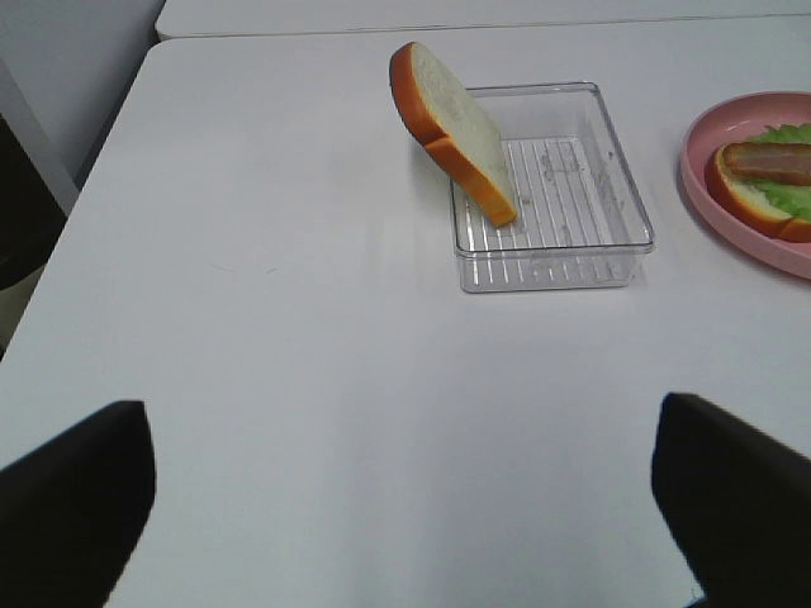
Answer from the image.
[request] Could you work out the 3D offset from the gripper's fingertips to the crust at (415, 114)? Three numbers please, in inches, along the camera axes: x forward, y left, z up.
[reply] 11.8, -0.3, 5.5
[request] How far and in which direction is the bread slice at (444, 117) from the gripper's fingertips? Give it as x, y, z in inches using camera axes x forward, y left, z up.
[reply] 12.5, -1.1, 5.7
